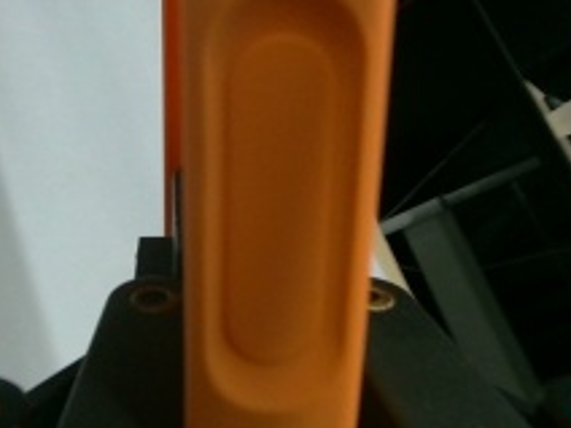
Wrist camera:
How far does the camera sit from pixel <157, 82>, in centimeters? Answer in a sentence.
Pixel <157, 82> lies at roughly 33.1 cm from the camera.
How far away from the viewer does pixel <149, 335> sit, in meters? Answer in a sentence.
Seen from the camera, pixel <149, 335> lies at a depth of 0.070 m.
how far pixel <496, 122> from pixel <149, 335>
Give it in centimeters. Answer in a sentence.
In the real scene, pixel <496, 122> and pixel <149, 335> are separated by 185.2 cm, point to point.
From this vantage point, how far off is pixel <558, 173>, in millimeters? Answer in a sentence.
The z-distance from the camera to pixel <558, 173> is 1077 mm.
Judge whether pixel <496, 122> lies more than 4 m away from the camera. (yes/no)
no
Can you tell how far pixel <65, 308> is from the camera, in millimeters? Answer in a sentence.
Pixel <65, 308> lies at roughly 212 mm from the camera.
